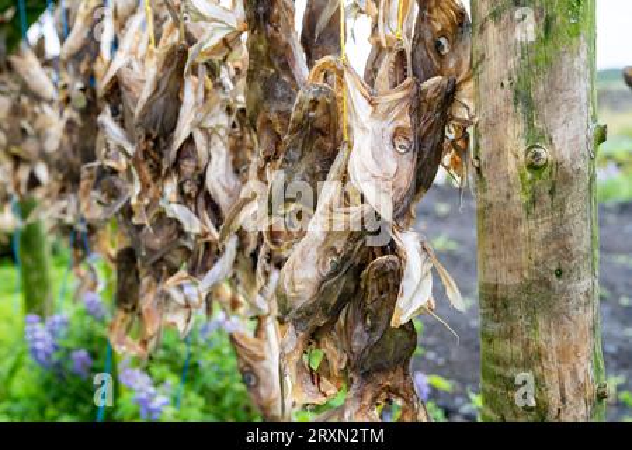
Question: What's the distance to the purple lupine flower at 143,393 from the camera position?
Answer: approximately 2.58 m

